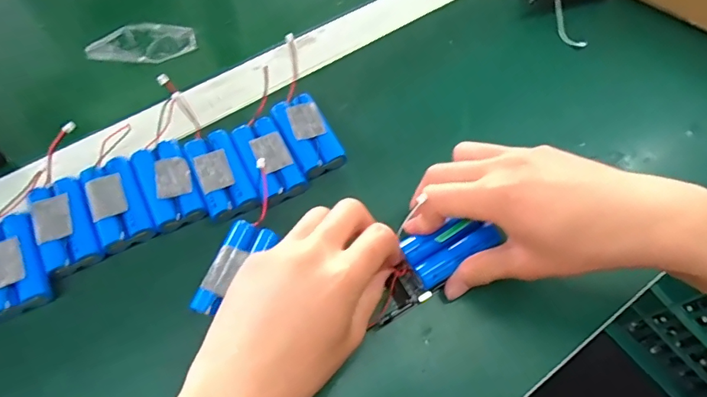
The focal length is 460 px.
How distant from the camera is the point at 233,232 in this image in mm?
310

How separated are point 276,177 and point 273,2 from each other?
86.0cm

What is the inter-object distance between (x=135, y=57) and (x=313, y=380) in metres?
0.325

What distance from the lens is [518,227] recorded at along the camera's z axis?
0.261 meters

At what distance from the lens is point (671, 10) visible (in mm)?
441

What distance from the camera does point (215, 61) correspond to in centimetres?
110.9

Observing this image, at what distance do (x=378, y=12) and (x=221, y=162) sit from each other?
223mm

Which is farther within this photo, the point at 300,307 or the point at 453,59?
the point at 453,59

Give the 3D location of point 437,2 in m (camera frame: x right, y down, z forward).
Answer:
(0.081, -0.191, 0.443)

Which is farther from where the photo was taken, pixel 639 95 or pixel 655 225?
pixel 639 95

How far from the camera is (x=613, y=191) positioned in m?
0.242

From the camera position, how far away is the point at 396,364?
0.309 meters

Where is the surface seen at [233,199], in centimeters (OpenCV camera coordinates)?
(-8.5, 0.1, 32.2)

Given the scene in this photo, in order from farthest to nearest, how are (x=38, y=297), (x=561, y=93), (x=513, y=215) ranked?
(x=561, y=93)
(x=38, y=297)
(x=513, y=215)

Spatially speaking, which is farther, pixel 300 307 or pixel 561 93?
pixel 561 93

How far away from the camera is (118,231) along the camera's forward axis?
0.307 meters

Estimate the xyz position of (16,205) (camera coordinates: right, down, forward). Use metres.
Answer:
(-0.232, 0.005, 0.314)

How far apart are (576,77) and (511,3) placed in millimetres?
95

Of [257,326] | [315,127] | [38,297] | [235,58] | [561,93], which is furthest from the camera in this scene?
[235,58]

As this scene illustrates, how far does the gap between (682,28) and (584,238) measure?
12.93 inches

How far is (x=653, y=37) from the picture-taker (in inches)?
17.35

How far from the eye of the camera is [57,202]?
31.0 centimetres

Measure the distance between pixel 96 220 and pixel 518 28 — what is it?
1.287 feet
